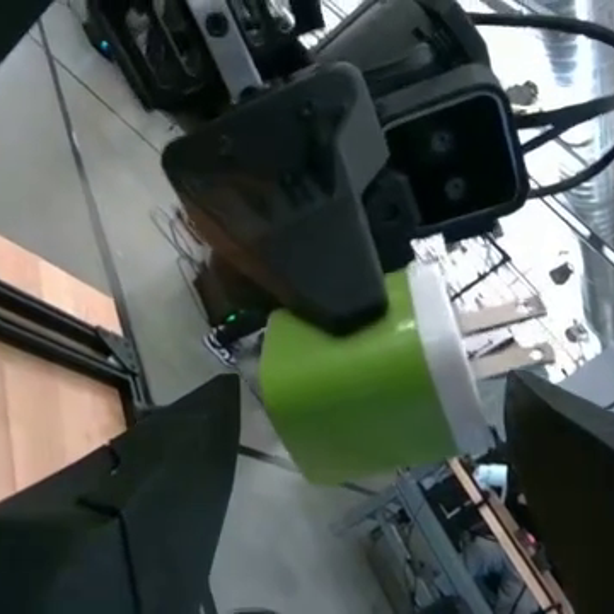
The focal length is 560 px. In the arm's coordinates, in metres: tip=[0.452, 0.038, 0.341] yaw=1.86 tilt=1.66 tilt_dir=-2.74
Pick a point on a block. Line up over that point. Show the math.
Block: at (355, 386)
Going straight down, the gripper lands at: (336, 430)
Gap right in the picture ≈ -0.007 m, ignoring height (the point only appears right of the landing spot because of the viewpoint)
Gap up in the picture ≈ -0.007 m, ignoring height (the point only appears above the landing spot because of the viewpoint)
Picture right, in the arm's axes = (cos(yaw), sin(yaw)) = (cos(1.86), sin(1.86)) = (-0.285, 0.958)
Picture up, in the arm's axes = (-sin(yaw), cos(yaw)) = (-0.958, -0.285)
Move = gap right * picture right + gap up * picture up = -0.007 * (-0.285, 0.958) + (-0.007) * (-0.958, -0.285) = (0.009, -0.005) m
Goal = tip + move = (0.452, 0.038) + (0.009, -0.005) = (0.461, 0.033) m
Length of the move = sqrt(0.009^2 + (-0.005)^2) = 0.010 m
Already lined up (within 0.02 m)? 0.010 < 0.02, so yes
